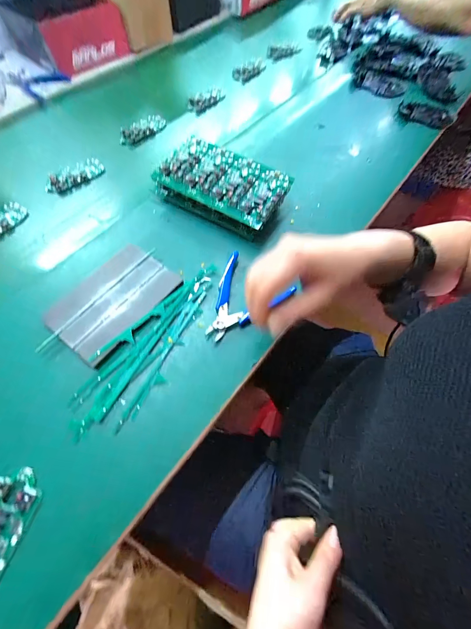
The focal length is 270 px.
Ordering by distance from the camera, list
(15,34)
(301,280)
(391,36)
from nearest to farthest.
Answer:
(301,280) < (15,34) < (391,36)

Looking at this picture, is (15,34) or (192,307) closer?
(192,307)

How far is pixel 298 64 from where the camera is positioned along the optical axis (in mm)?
794

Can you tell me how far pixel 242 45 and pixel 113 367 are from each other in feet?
4.210

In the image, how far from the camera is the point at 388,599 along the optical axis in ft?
0.718

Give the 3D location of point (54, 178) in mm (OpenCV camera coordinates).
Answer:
(-297, -223, 450)

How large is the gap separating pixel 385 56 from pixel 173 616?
135.1 cm

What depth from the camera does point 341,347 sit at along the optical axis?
50.3cm

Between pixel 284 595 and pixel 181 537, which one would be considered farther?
pixel 181 537

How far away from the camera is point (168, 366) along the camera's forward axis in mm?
325

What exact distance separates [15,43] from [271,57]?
0.605m

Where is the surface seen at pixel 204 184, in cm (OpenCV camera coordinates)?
(-4.6, -19.2, 40.4)

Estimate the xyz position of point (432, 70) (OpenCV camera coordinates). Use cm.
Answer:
(46.5, -57.7, 64.0)

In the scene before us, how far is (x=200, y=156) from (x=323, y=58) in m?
0.635

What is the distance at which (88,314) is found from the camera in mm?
339

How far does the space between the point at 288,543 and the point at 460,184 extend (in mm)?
1120

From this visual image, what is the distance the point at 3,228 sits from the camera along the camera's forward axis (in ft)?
1.354

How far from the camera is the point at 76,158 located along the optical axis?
0.701 meters

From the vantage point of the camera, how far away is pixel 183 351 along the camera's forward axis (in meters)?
0.334

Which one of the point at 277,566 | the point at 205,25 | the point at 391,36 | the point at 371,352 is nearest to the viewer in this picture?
the point at 277,566

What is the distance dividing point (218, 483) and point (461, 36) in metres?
1.097

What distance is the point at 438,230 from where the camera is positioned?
32.8cm

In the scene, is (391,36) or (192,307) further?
(391,36)
